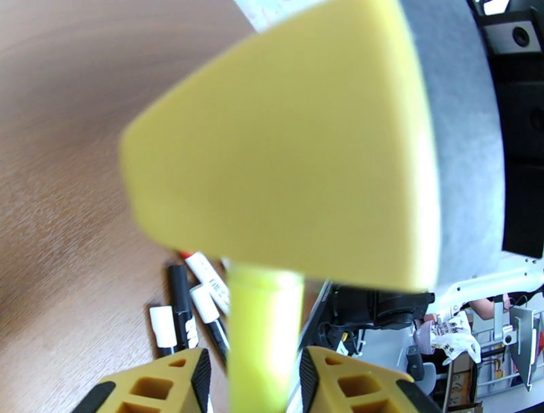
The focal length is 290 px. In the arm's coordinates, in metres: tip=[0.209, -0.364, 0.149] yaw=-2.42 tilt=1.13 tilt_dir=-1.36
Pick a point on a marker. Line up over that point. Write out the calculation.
Marker: at (202, 301)
Spot straight below the gripper: (123, 336)
Gap right in the picture ≈ 0.064 m
Gap up in the picture ≈ 0.037 m
Picture right, in the arm's axes = (cos(yaw), sin(yaw)) = (cos(-2.42), sin(-2.42)) = (-0.751, -0.661)
Picture up, in the arm's axes = (-sin(yaw), cos(yaw)) = (0.661, -0.751)
Move = gap right * picture right + gap up * picture up = 0.064 * (-0.751, -0.661) + 0.037 * (0.661, -0.751) = (-0.024, -0.070) m
Target = tip + move = (0.209, -0.364) + (-0.024, -0.070) = (0.185, -0.434) m
Length of the move = sqrt((-0.024)^2 + (-0.070)^2) = 0.074 m
Lined up to begin with (within 0.02 m)? 0.074 >= 0.02, so no
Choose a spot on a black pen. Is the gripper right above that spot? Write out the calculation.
Black pen: at (183, 318)
Spot straight below the gripper: (123, 336)
Gap right in the picture ≈ 0.047 m
Gap up in the picture ≈ 0.020 m
Picture right, in the arm's axes = (cos(yaw), sin(yaw)) = (cos(-2.42), sin(-2.42)) = (-0.751, -0.661)
Picture up, in the arm's axes = (-sin(yaw), cos(yaw)) = (0.661, -0.751)
Move = gap right * picture right + gap up * picture up = 0.047 * (-0.751, -0.661) + 0.020 * (0.661, -0.751) = (-0.022, -0.046) m
Target = tip + move = (0.209, -0.364) + (-0.022, -0.046) = (0.187, -0.410) m
Length of the move = sqrt((-0.022)^2 + (-0.046)^2) = 0.051 m
Lined up (within 0.02 m)? 0.051 >= 0.02, so no
